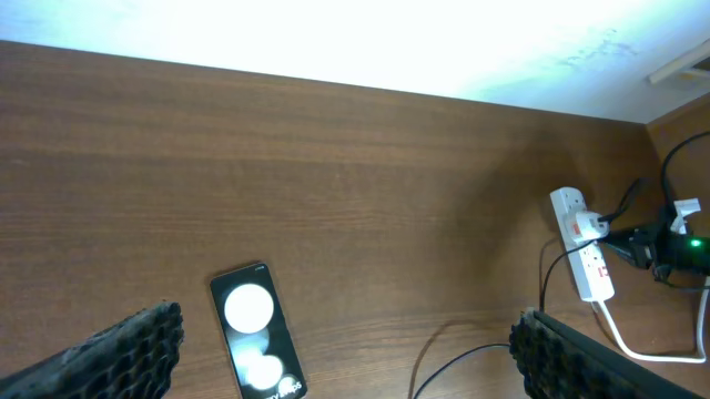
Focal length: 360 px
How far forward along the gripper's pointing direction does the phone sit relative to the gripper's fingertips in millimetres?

about 249 mm

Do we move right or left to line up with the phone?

left

